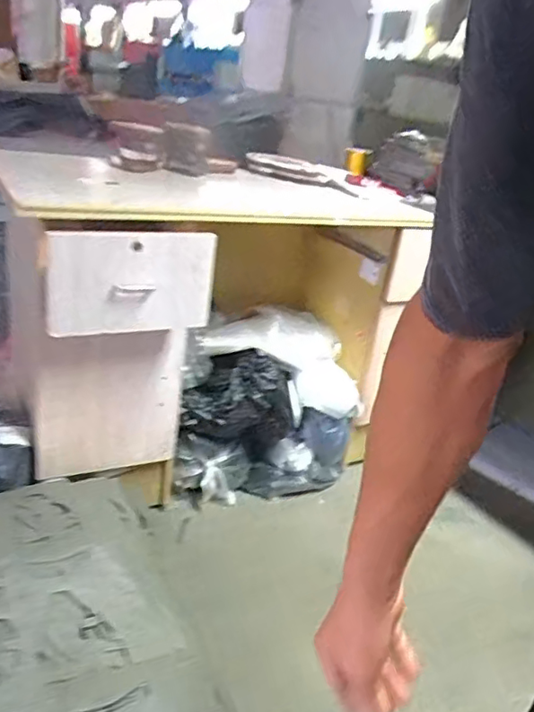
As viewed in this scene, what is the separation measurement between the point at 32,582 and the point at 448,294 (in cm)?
80.1

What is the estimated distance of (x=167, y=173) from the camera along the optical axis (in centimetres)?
145.4

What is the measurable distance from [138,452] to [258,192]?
723 mm

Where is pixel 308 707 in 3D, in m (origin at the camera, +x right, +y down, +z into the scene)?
(0.071, 0.599, 1.016)

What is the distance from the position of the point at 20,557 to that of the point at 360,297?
36.18 inches

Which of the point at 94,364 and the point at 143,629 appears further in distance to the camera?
the point at 94,364

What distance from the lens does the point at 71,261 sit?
98.3 centimetres

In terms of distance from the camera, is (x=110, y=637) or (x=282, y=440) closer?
(x=110, y=637)

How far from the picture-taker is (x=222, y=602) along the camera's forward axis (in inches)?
47.66

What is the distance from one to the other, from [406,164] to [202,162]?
21.63 inches

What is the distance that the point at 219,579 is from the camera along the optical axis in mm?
1278

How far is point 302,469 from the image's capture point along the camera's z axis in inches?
60.98

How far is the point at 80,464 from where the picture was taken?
1.266 m

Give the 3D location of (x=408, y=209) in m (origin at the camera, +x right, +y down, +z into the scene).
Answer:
(0.355, -0.367, 1.471)

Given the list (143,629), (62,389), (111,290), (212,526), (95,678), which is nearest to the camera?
(95,678)

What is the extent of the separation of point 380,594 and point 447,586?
884 millimetres

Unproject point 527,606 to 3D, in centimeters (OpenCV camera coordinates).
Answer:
(54.8, 52.7, 124.6)

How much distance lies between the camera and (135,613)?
0.885 metres

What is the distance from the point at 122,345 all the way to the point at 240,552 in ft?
1.820

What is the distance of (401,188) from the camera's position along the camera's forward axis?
158.3cm

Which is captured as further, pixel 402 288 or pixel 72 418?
pixel 402 288

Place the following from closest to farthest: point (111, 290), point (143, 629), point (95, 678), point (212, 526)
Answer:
1. point (95, 678)
2. point (143, 629)
3. point (111, 290)
4. point (212, 526)

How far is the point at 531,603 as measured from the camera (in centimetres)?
124.9
